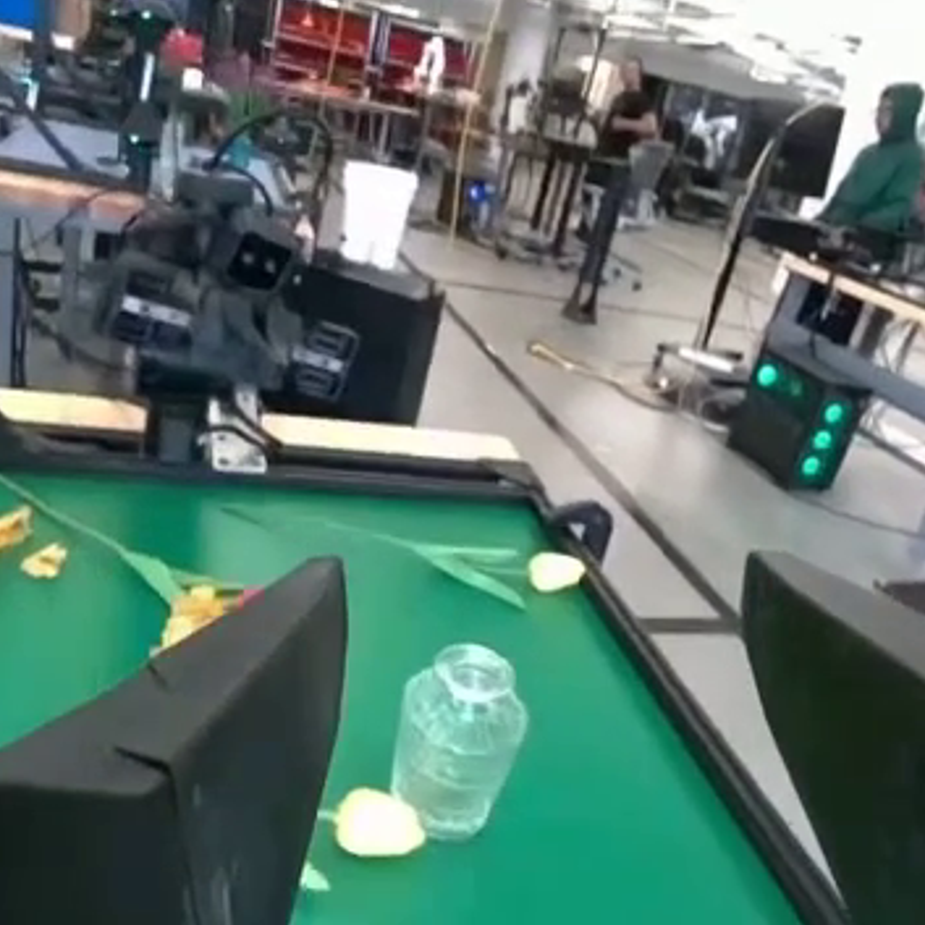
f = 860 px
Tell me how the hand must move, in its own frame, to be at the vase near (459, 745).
left 6 mm / down 255 mm / forward 286 mm
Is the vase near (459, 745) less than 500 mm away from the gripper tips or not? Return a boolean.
true
